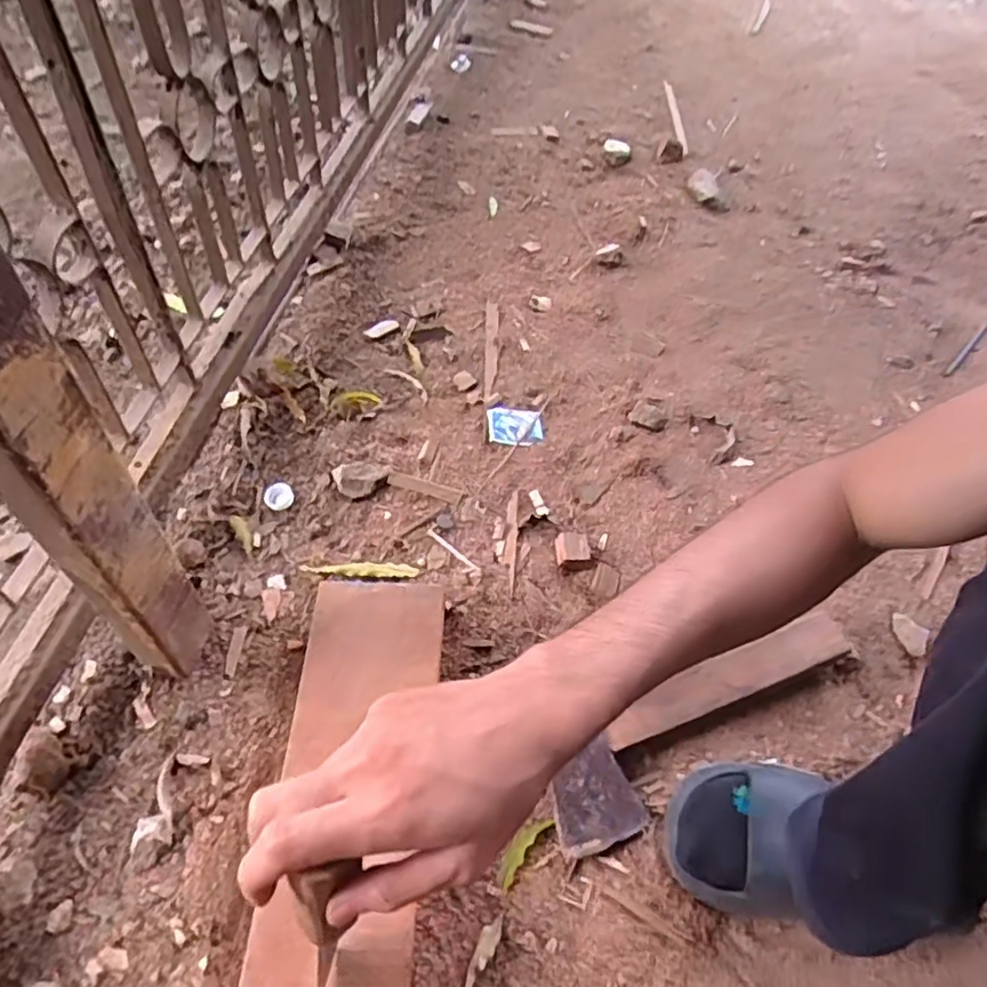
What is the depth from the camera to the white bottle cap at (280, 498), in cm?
74.2
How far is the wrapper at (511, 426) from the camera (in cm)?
82.9
